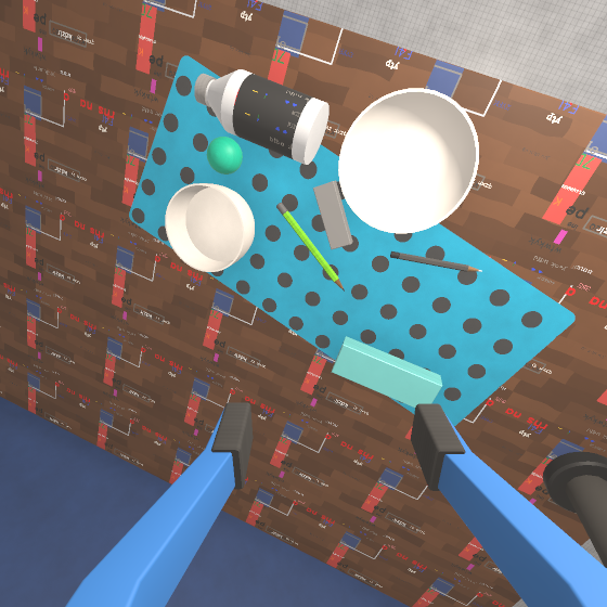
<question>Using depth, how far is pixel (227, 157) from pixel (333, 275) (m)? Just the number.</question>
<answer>0.192</answer>
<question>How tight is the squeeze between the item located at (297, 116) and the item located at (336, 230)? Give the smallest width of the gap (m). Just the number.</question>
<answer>0.027</answer>
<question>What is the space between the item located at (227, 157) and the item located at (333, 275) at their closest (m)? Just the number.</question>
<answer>0.064</answer>
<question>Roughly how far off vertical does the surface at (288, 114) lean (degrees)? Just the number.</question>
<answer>76</answer>
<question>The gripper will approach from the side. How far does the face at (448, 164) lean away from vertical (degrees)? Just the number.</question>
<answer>57</answer>
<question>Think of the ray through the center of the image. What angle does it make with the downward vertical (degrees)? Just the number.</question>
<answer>25</answer>
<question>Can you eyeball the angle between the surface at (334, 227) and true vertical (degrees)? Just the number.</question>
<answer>90</answer>
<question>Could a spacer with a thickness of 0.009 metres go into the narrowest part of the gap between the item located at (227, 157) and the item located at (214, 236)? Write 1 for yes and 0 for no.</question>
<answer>1</answer>
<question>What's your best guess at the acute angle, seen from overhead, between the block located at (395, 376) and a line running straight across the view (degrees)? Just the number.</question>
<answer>18</answer>
